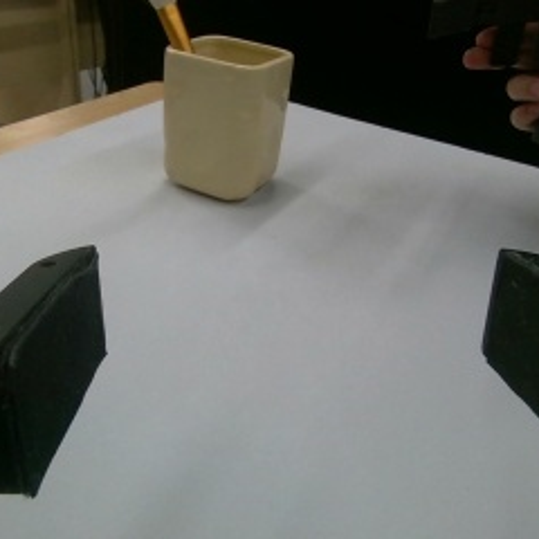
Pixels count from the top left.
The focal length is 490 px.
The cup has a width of 4 inches.
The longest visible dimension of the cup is 5 inches.
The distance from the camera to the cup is 14 inches.
